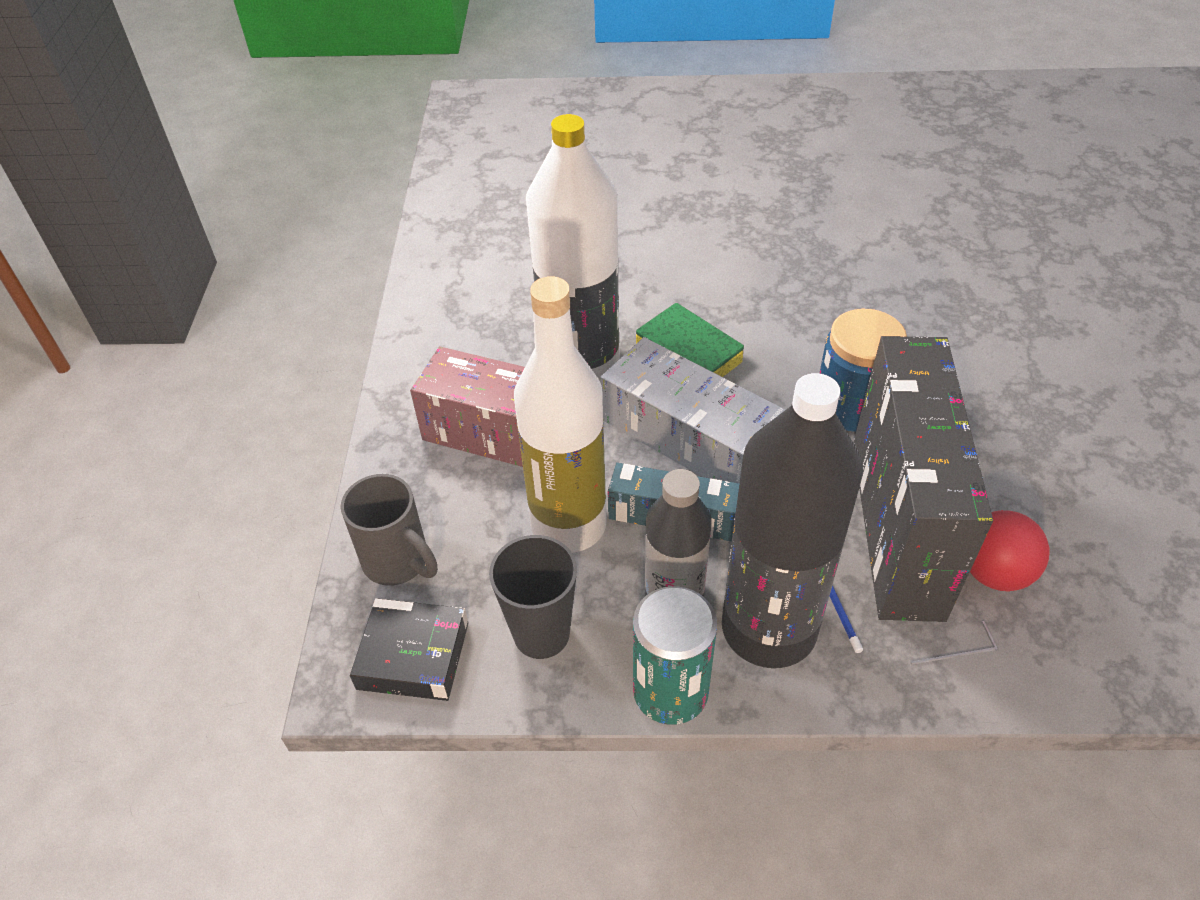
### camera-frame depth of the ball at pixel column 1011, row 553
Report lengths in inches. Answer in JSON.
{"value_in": 34.7}

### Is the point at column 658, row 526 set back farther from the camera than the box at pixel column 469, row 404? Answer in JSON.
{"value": false}

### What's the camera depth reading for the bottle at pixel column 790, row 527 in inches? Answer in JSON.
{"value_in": 28.6}

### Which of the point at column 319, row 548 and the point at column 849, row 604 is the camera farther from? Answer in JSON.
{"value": "point at column 319, row 548"}

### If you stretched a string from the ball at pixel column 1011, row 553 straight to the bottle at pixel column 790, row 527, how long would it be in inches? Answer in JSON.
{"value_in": 10.8}

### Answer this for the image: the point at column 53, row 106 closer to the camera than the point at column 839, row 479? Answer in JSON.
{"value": false}

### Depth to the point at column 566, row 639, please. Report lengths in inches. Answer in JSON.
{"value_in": 35.3}

